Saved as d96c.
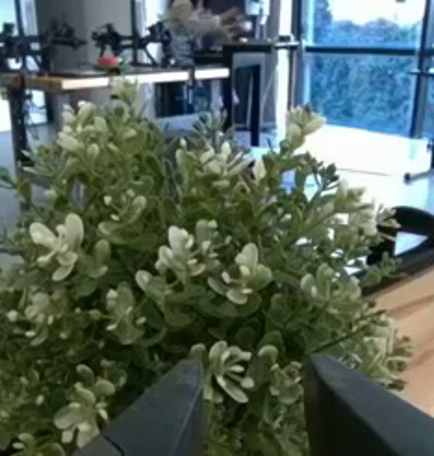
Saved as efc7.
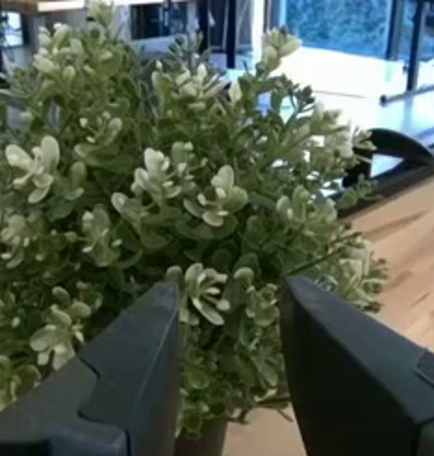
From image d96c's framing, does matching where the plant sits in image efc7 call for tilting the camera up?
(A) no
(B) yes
A
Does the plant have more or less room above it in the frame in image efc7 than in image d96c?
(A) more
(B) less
B
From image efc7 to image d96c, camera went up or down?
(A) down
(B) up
B
